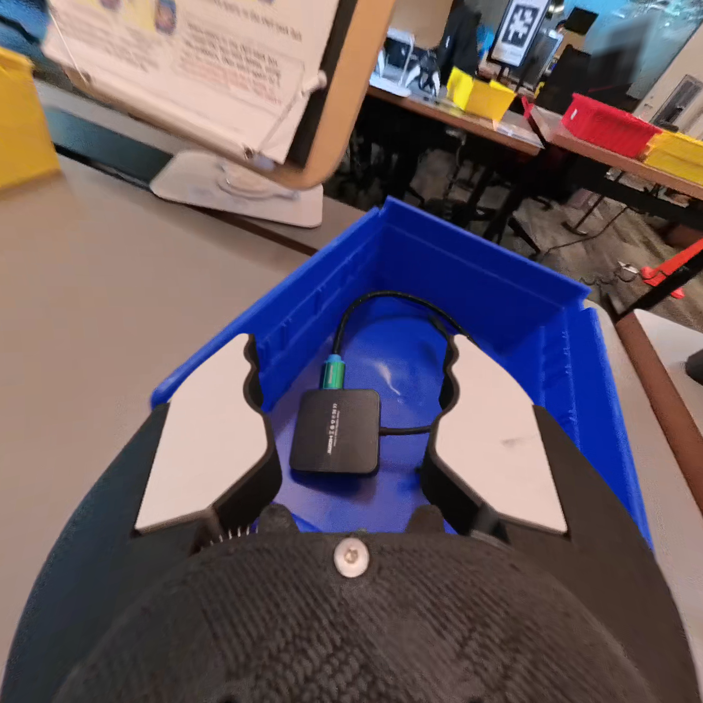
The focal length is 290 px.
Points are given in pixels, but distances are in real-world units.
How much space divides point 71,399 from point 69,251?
17.6 cm

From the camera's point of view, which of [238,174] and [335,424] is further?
[238,174]

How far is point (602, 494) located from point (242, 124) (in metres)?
0.364

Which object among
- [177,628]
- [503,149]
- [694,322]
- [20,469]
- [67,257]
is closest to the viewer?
[177,628]

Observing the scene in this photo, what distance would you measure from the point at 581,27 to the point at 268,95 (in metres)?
5.491

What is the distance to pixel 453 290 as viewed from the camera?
12.74 inches

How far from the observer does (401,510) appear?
0.208 meters

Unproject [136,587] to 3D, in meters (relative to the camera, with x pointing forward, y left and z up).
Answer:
(0.050, 0.036, -0.040)

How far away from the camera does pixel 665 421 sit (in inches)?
13.54

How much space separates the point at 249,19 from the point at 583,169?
1503mm

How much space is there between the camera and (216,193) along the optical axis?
0.413 m

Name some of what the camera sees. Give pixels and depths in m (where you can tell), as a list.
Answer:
- flat black square HDMI switch (335, 431): 0.206 m
- green-ended plug (331, 374): 0.242 m
- black cable (382, 294)
- blue bin (491, 289): 0.306 m

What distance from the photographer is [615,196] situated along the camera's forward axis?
4.120 feet

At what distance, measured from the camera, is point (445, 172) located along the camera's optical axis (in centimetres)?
290.7

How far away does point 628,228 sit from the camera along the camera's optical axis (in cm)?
332.2

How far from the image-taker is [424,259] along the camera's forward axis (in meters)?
0.316

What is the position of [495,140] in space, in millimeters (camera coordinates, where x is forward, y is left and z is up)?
(1211, -593, 865)

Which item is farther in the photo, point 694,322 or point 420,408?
point 694,322
